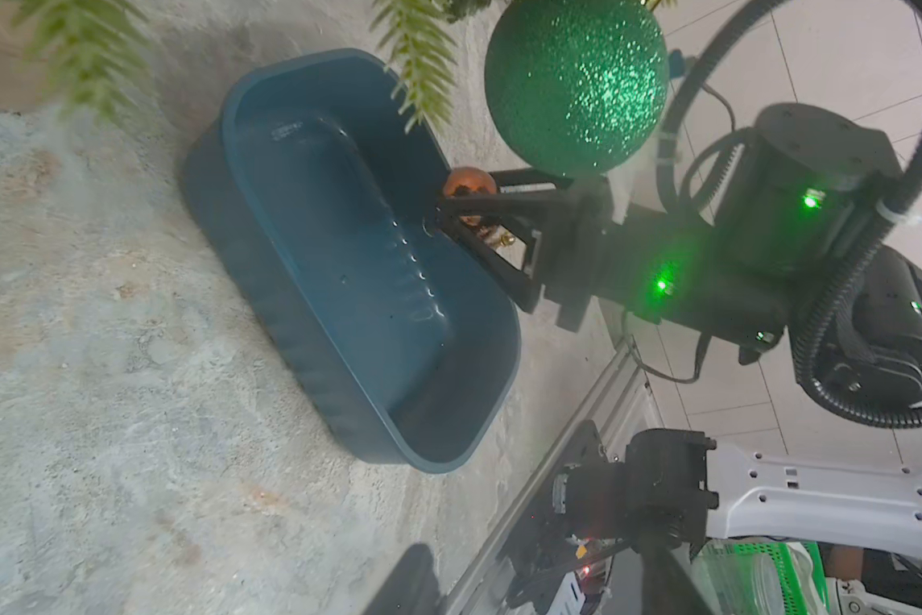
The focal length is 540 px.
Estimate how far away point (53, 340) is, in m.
0.233
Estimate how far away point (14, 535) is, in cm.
20.9
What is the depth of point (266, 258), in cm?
27.9
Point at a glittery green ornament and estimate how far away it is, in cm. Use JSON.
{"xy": [576, 44], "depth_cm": 16.1}
